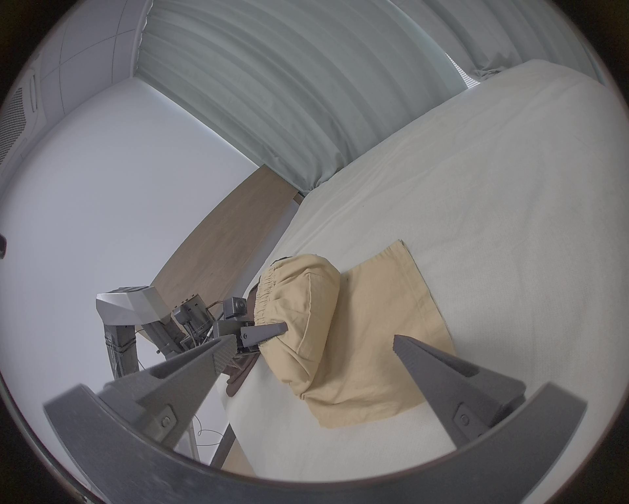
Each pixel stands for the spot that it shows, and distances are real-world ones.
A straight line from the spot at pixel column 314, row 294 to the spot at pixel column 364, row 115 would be 113.3 cm long.
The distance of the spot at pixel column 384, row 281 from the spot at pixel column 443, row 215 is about 16.6 cm.
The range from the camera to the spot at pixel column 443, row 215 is 26.1 cm.
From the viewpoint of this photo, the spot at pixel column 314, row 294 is 23.2 cm away.
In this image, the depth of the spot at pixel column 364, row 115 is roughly 84.6 cm.
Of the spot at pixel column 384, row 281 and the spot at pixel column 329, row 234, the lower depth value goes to the spot at pixel column 384, row 281.
